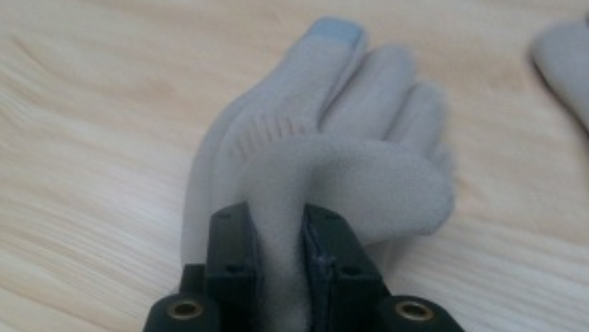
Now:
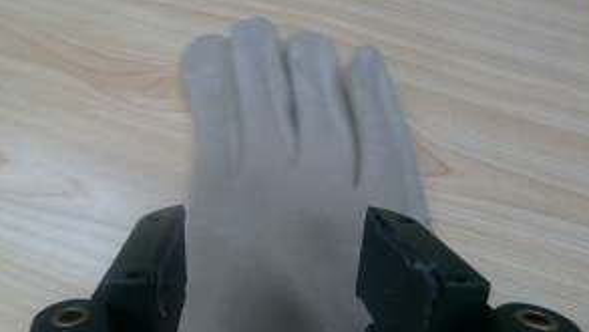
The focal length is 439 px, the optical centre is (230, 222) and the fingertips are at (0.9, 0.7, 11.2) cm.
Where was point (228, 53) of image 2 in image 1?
out of view
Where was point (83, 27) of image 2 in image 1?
[399, 19]
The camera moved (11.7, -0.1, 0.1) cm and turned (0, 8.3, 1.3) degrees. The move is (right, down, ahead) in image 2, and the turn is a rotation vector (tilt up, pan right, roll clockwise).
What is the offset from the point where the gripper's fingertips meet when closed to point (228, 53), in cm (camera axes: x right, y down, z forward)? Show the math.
Same point in image 1: out of view, so can't triangulate
Depth by eye: about 18.6 cm
Right of the camera = (x - centre x) * depth / focal length = (228 - 230) * 18.6 / 439 = -0.1 cm
Down from the camera = (y - centre y) * depth / focal length = (53 - 222) * 18.6 / 439 = -7.2 cm
Offset = (right, down, depth) - fingertips = (-0.1, -7.2, 18.6) - (0.9, 0.7, 11.2) = (-1.0, -7.9, 7.4) cm
If I closed now, would that point be between the fingertips? no
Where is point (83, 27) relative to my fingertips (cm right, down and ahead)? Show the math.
Same point in image 1: (399, 19)
Lens distortion: small
Without the rotation = (399, 19) rotated by (0, -8.3, -1.3) degrees = (325, 25)
Shift in x = 325 - 83 = 242 px
Pixels from centre = 325 - 230 = 95 px
Depth = (focal length * move right - pixels from centre * move ahead) / shift = (439 * 11.7 - 95 * 0.1) / 242 = (5136.3 - 9.5) / 242 = 5126.8 / 242 = 21.2 cm
Right of the camera = (x - centre x) * depth / focal length = (83 - 230) * 21.2 / 439 = -7.1 cm
Down from the camera = (y - centre y) * depth / focal length = (27 - 222) * 21.2 / 439 = -9.4 cm
Offset = (right, down, depth) - fingertips = (-7.1, -9.4, 21.2) - (0.9, 0.7, 11.2) = (-8.0, -10.1, 10.0) cm
If I closed now, would that point be between the fingertips? no
